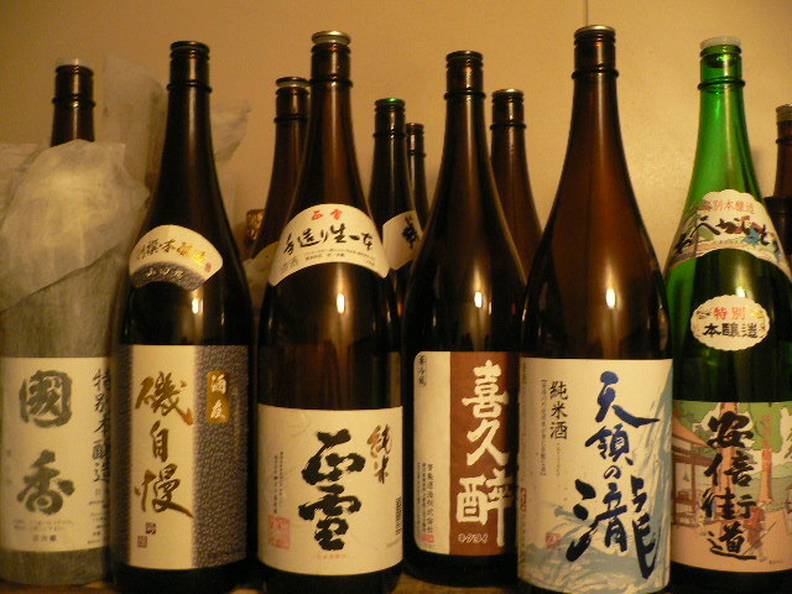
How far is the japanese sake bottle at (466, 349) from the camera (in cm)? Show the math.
Opposite edges: (473, 50), (453, 586)
Actual size: about 41.9 cm
Apparent size = sqrt((473 - 453)^2 + (586 - 50)^2) = 536 px
Focal length: about 800 px
Depth = focal length * actual size / apparent size = 800 * 41.9 / 536 = 62.5 cm
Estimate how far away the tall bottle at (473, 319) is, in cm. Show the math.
Opposite edges: (473, 50), (453, 586)
Actual size: about 41.9 cm
Apparent size = sqrt((473 - 453)^2 + (586 - 50)^2) = 536 px
Depth = focal length * actual size / apparent size = 800 * 41.9 / 536 = 62.5 cm
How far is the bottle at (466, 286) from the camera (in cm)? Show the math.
Opposite edges: (473, 50), (453, 586)
Actual size: about 41.9 cm
Apparent size = sqrt((473 - 453)^2 + (586 - 50)^2) = 536 px
Depth = focal length * actual size / apparent size = 800 * 41.9 / 536 = 62.5 cm
